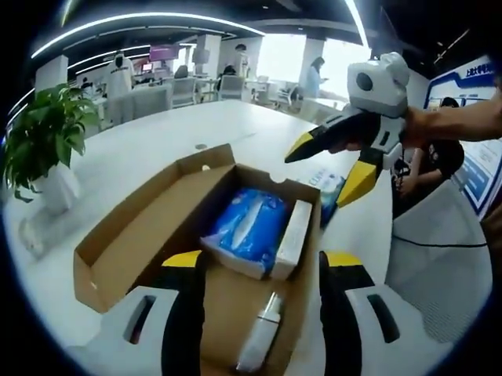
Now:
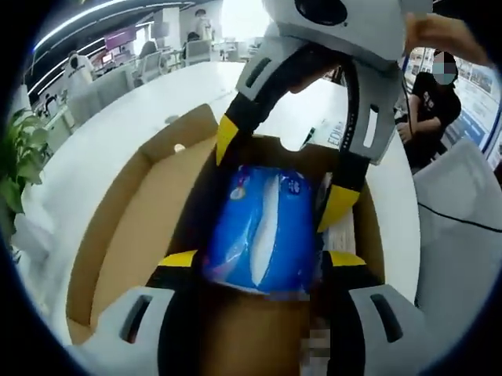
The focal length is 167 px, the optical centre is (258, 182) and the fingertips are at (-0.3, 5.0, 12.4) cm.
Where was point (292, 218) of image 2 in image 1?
[267, 222]
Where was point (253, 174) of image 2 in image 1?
[248, 193]
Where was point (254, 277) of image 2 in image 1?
[232, 247]
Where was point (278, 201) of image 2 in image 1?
[259, 210]
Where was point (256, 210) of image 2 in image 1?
[243, 212]
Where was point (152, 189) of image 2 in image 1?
[180, 190]
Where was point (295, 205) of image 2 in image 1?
[271, 215]
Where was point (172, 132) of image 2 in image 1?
[203, 156]
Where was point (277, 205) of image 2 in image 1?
[258, 212]
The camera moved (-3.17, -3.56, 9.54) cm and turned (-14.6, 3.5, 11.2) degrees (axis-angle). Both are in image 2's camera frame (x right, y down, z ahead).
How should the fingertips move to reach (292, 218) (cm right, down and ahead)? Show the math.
In image 1: (267, 222)
Lens distortion: small
With the camera's turn undone = (267, 222) rotated by (14.6, -3.5, -11.2) degrees = (260, 177)
Shift in y = 177 - 218 = -41 px
Pixels from centre = 177 - 182 = -5 px
Depth = (focal length × move down - pixels from centre × move ahead) / shift = (167 × (-3.56) - (-5) × 9.54) / (-41) = (-594.52 - (-47.7)) / (-41) = -546.82 / (-41) = 13.3 cm
Right of the camera ≈ 2.9 cm
Down from the camera ≈ 3.0 cm
Offset = (right, down, depth) - fingertips = (2.9, 3.0, 13.3) - (-0.3, 5.0, 12.4) = (3.2, -2.0, 0.9) cm
Between the fingers? no
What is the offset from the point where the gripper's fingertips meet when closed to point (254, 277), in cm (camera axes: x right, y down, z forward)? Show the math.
In image 1: (232, 247)
Lens distortion: large, but it mostly cancels out here
With the camera's turn undone = (232, 247) rotated by (14.6, -3.5, -11.2) degrees = (232, 207)
Shift in y = 207 - 277 = -70 px
Pixels from centre = 207 - 182 = 25 px
Depth = (focal length × move down - pixels from centre × move ahead) / shift = (167 × (-3.56) - 25 × 9.54) / (-70) = (-594.52 - 238.5) / (-70) = -833.02 / (-70) = 11.9 cm
Right of the camera ≈ -0.3 cm
Down from the camera ≈ 7.6 cm
Offset = (right, down, depth) - fingertips = (-0.3, 7.6, 11.9) - (-0.3, 5.0, 12.4) = (0.0, 2.6, -0.5) cm
Between the fingers? no
